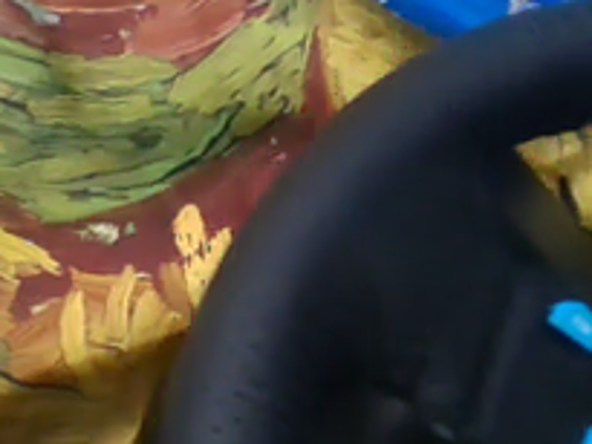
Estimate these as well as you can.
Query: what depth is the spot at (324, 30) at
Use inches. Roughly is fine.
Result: It's roughly 18 in from the lens.
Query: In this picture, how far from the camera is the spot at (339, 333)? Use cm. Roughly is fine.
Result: About 27 cm from the camera.
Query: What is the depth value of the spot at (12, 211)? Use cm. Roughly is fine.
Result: About 51 cm.
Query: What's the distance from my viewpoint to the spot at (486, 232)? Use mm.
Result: That's 296 mm.
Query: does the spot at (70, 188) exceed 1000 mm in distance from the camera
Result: no
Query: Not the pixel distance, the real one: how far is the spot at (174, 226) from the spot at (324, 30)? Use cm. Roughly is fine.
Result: Estimated: 9 cm.
